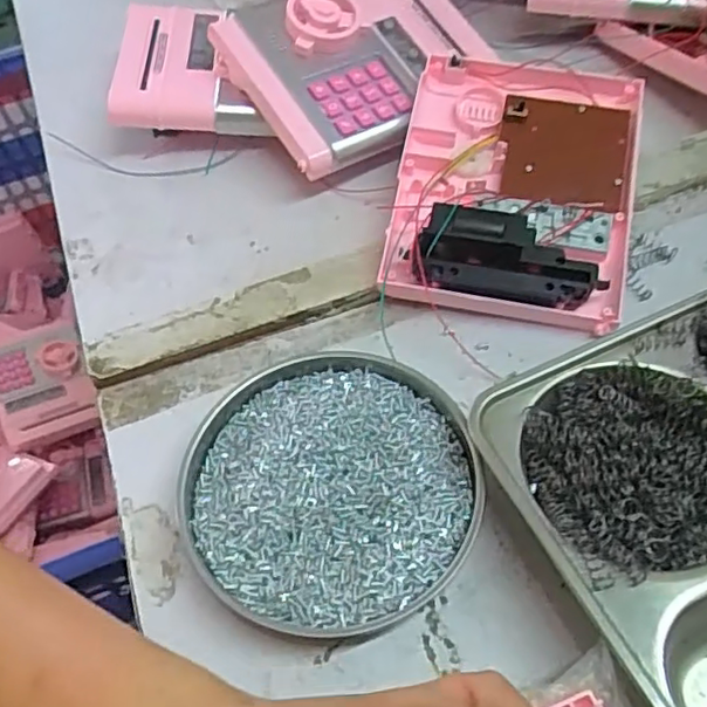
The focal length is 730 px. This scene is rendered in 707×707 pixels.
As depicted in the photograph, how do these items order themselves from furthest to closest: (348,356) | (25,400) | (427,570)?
1. (25,400)
2. (348,356)
3. (427,570)

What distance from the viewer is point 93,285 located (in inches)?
17.14

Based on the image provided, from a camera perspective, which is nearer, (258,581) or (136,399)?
(258,581)

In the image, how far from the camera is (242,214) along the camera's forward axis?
1.516ft

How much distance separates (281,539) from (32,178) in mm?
1083

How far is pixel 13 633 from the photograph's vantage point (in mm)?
247

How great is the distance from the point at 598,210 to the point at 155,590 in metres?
0.304

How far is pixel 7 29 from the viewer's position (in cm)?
188.7

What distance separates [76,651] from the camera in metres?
0.243

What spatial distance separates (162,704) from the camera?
8.81 inches

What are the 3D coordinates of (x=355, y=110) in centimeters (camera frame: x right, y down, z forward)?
(0.1, -15.2, 45.6)

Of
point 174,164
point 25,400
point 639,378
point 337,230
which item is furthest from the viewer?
point 25,400

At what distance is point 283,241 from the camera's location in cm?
44.3

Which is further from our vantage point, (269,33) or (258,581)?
(269,33)

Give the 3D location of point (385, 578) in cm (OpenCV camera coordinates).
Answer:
(1.4, 9.5, 30.8)

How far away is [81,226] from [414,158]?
215 mm

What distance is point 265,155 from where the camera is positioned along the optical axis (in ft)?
1.609

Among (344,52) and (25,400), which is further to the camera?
(25,400)

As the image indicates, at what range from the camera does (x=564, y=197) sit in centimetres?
41.2

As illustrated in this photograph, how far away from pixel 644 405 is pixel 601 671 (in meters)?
0.120

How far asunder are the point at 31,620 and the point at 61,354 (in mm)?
757

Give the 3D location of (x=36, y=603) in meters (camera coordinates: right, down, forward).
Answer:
(-0.112, 0.089, 0.260)

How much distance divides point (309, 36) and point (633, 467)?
1.070ft
